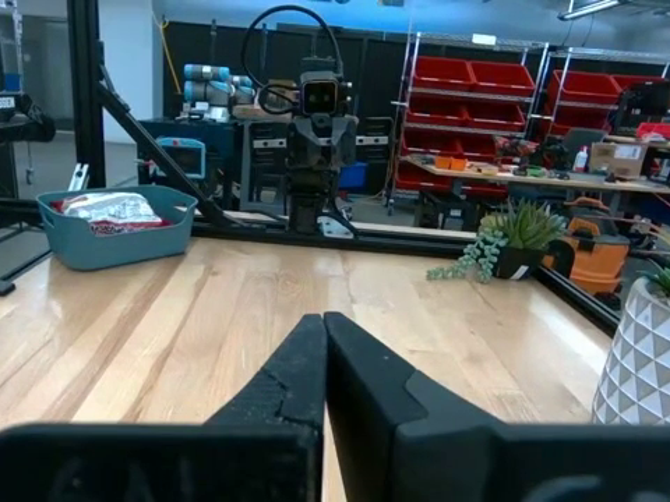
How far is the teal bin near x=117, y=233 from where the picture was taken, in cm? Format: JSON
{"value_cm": 58.8}
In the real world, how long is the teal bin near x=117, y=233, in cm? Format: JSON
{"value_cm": 19.0}
